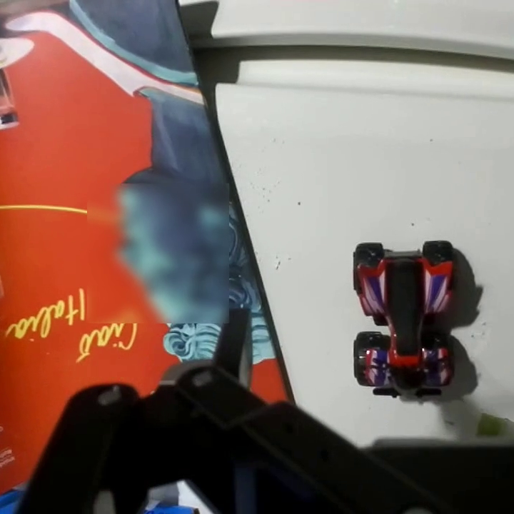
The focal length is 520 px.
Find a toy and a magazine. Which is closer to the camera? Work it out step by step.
Toy: at (402, 279), depth ≈ 27.3 cm
Magazine: at (46, 270), depth ≈ 32.6 cm
Depths: 27.3 < 32.6
Closer to the camera: toy
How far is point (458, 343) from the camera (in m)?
0.308
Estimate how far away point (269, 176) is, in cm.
30.9
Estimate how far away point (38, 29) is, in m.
0.302
